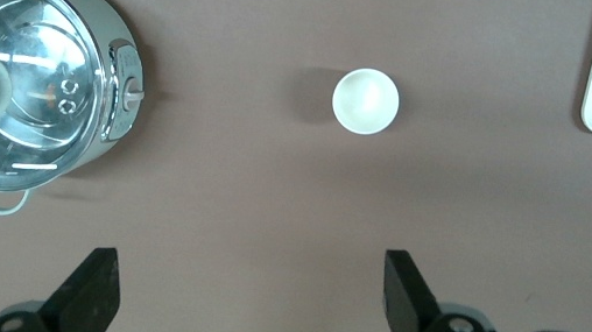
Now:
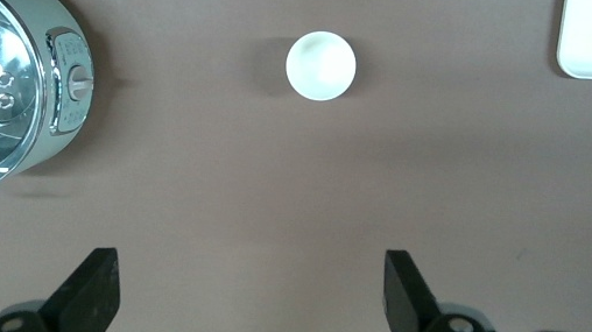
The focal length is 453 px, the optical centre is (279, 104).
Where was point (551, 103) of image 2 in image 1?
[572, 155]
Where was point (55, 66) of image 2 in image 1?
[114, 76]
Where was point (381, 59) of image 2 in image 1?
[416, 99]
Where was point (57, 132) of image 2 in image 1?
[107, 139]
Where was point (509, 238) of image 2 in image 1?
[520, 280]
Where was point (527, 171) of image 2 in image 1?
[543, 218]
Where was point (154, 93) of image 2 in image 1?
[195, 109]
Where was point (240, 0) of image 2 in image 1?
[289, 29]
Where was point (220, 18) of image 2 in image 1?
[268, 43]
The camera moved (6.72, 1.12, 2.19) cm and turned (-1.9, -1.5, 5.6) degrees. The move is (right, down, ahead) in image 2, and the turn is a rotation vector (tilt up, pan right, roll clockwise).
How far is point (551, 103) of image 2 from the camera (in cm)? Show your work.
Same point in image 1: (572, 155)
Lens distortion: small
With the camera's turn undone = (572, 155) rotated by (1.9, 1.5, -5.6) degrees = (591, 111)
Shift in x = 591 - 551 = 40 px
Pixels from centre = 591 - 279 = 312 px
Depth = (focal length × move right - pixels from centre × move ahead) / shift = (453 × 6.72 - 312 × 2.19) / 40 = (3044.16 - 683.28) / 40 = 2360.88 / 40 = 59.0 cm
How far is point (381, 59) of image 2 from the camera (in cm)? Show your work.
Same point in image 1: (416, 99)
Lens distortion: small
With the camera's turn undone = (416, 99) rotated by (1.9, 1.5, -5.6) degrees = (427, 70)
Shift in x = 427 - 381 = 46 px
Pixels from centre = 427 - 279 = 148 px
Depth = (focal length × move right - pixels from centre × move ahead) / shift = (453 × 6.72 - 148 × 2.19) / 46 = (3044.16 - 324.12) / 46 = 2720.04 / 46 = 59.1 cm
